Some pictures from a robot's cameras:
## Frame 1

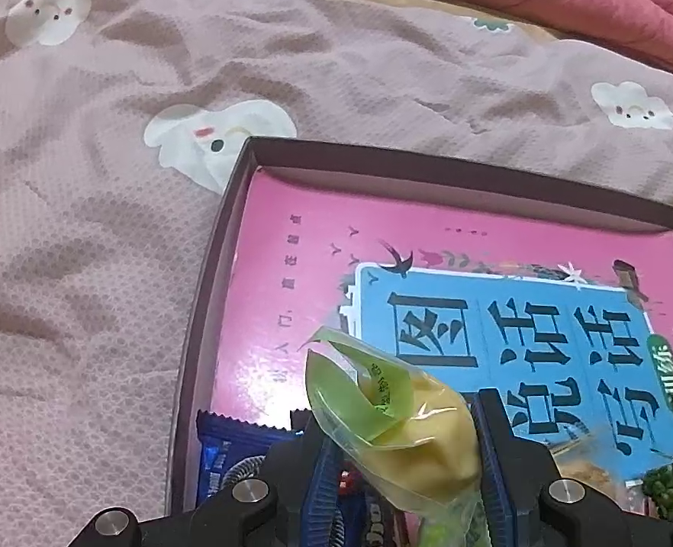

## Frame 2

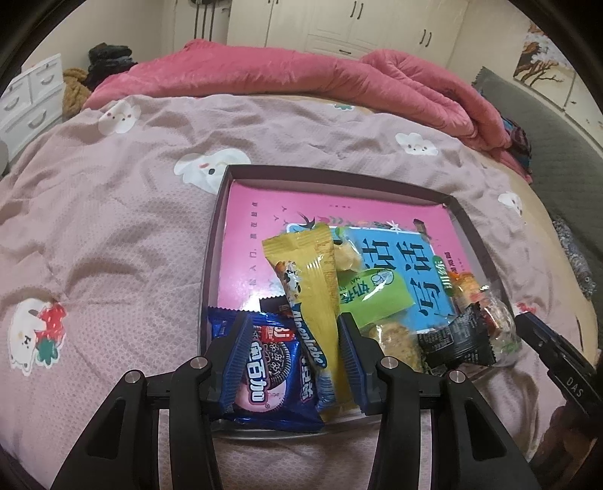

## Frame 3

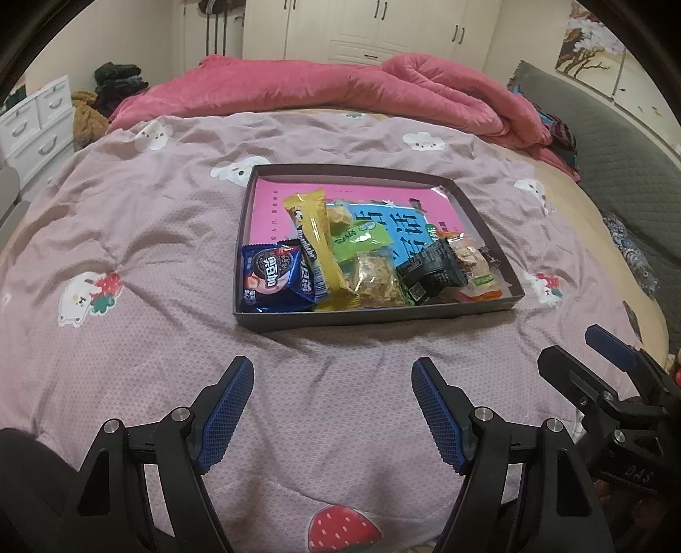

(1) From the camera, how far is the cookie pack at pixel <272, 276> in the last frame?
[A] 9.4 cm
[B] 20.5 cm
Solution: B
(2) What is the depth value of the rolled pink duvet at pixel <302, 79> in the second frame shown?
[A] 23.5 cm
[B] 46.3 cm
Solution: B
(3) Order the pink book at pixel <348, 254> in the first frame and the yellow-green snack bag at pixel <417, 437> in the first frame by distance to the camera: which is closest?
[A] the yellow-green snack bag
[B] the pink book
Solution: A
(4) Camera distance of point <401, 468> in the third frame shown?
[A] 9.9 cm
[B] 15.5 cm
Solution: B
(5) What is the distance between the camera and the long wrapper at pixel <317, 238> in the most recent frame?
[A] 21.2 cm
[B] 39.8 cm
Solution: A
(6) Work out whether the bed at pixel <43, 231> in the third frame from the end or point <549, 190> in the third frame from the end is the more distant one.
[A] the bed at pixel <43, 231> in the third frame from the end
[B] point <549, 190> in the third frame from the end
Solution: B
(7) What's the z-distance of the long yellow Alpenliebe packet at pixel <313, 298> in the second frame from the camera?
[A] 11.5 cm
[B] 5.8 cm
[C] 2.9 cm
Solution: A
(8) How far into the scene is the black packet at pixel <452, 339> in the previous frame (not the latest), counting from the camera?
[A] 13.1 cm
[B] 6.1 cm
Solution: A
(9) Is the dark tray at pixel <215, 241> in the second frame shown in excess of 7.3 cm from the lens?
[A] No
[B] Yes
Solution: B
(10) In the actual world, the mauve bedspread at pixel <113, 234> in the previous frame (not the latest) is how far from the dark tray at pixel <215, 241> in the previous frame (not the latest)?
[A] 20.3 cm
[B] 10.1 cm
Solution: B
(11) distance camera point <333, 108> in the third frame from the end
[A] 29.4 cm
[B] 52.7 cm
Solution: A
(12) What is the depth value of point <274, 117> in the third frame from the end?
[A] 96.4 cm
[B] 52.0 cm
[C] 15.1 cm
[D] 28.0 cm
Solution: D
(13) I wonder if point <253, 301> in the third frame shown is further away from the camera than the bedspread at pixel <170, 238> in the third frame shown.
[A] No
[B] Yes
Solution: A
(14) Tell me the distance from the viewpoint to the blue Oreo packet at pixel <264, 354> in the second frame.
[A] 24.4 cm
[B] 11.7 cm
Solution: B
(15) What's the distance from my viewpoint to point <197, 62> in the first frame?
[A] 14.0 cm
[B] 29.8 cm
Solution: B
